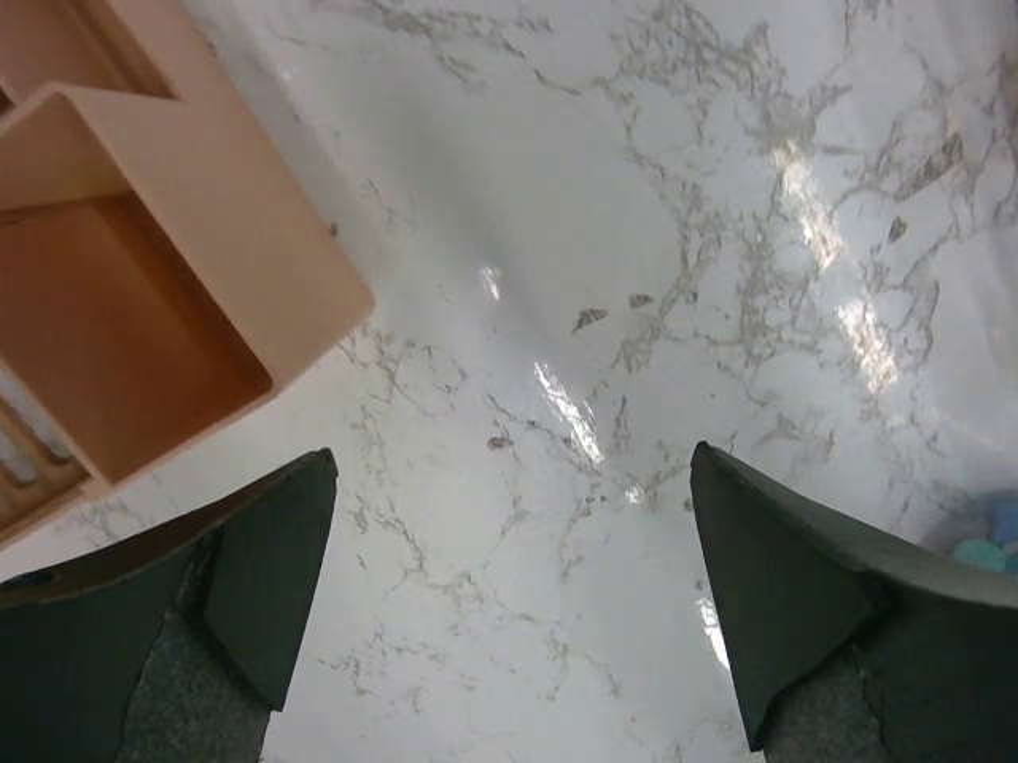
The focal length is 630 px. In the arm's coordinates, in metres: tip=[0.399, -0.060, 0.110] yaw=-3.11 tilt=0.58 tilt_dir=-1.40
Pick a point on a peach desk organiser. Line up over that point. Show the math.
Peach desk organiser: at (143, 318)
Spot straight below the gripper: (537, 356)
Error right in the picture ≈ -0.130 m
Error up in the picture ≈ 0.022 m
Picture right, in the arm's axes = (cos(yaw), sin(yaw)) = (cos(-3.11), sin(-3.11)) = (-1.000, -0.032)
Picture up, in the arm's axes = (-sin(yaw), cos(yaw)) = (0.032, -1.000)
Move = error right * picture right + error up * picture up = -0.130 * (-1.000, -0.032) + 0.022 * (0.032, -1.000) = (0.131, -0.018) m
New position = tip + move = (0.399, -0.060) + (0.131, -0.018) = (0.530, -0.078) m
Distance to move = sqrt(0.131^2 + (-0.018)^2) = 0.132 m
Lined up before moving (within 0.02 m)? 0.132 >= 0.02, so no
